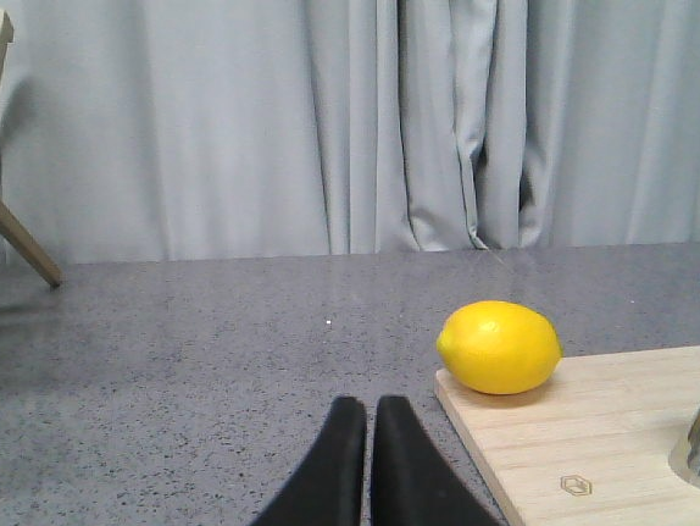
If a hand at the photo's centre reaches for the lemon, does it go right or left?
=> right
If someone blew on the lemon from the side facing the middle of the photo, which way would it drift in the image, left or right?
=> right
